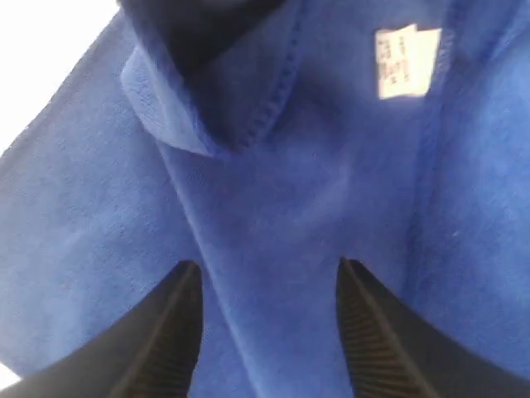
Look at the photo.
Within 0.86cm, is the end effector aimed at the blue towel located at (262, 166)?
no

